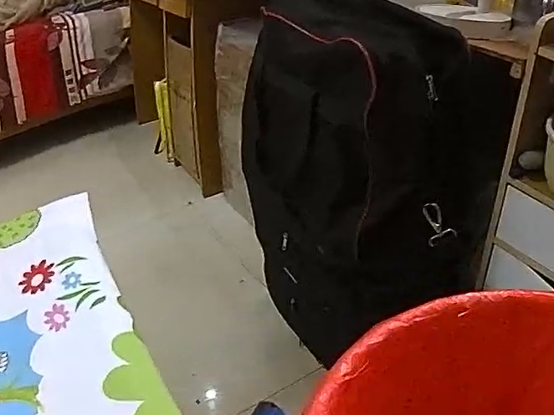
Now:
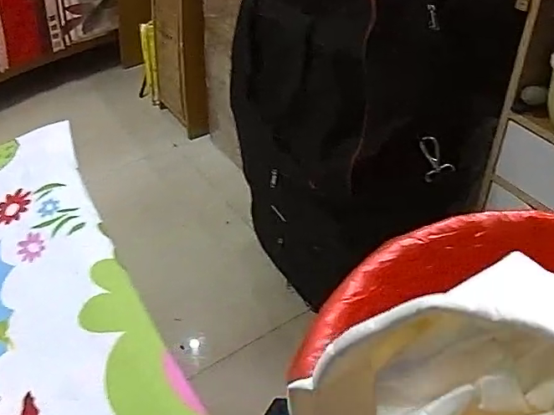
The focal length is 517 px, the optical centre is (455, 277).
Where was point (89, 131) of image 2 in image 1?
[105, 187]
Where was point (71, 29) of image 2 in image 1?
[87, 84]
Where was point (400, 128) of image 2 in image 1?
[403, 196]
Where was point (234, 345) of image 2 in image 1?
[248, 401]
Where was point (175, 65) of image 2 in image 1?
[188, 124]
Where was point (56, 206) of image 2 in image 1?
[78, 279]
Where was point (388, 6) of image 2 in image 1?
[387, 79]
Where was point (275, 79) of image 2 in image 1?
[284, 146]
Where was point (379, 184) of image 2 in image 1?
[384, 249]
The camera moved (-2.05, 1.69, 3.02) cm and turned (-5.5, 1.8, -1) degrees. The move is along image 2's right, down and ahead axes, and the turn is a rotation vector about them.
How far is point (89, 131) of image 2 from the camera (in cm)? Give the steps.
In image 1: (105, 187)
Lens distortion: too large to triangulate
Estimated depth ≈ 137.9 cm
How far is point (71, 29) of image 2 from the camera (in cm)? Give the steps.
In image 1: (87, 84)
Lens distortion: too large to triangulate
Estimated depth ≈ 143.2 cm
